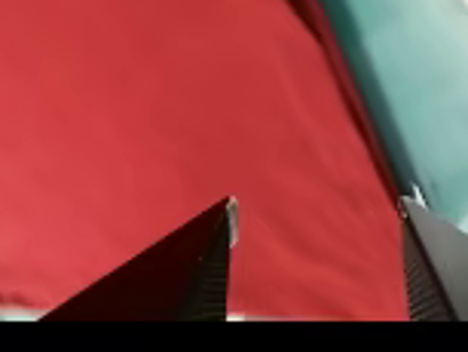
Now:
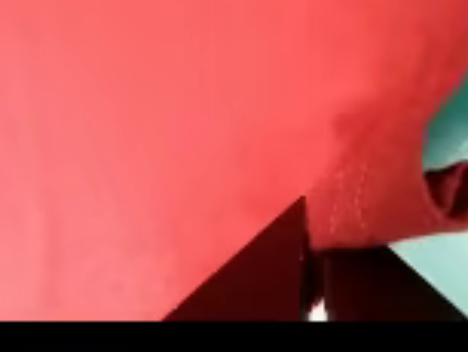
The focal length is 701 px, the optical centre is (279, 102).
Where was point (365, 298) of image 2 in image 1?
on the gripper
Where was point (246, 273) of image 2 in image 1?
on the gripper
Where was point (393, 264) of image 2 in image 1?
on the gripper
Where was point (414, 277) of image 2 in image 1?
on the gripper
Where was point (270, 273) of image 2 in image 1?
on the gripper
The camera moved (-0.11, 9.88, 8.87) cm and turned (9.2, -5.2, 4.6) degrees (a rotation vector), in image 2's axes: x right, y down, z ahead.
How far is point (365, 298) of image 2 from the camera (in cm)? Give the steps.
Match in image 1: it moves with the camera, so can't triangulate
Depth by eye ≈ 11.3 cm
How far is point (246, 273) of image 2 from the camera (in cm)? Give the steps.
Match in image 1: it moves with the camera, so can't triangulate
Depth by eye ≈ 12.2 cm
